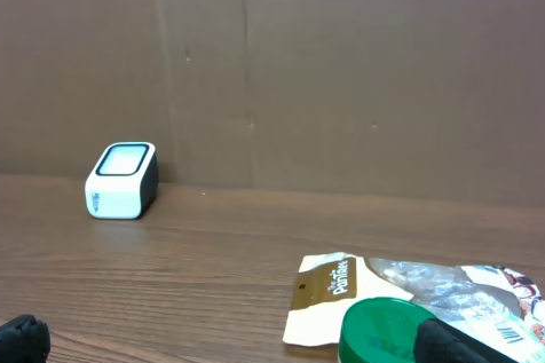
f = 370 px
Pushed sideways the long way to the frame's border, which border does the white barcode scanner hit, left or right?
Right.
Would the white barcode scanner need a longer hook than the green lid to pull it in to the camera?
Yes.
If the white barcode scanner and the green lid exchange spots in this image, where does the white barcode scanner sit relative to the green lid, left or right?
Right.
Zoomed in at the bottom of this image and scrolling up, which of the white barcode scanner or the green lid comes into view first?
The green lid.
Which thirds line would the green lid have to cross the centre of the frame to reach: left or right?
Left.
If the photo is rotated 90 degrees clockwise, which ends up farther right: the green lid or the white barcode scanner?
The white barcode scanner.
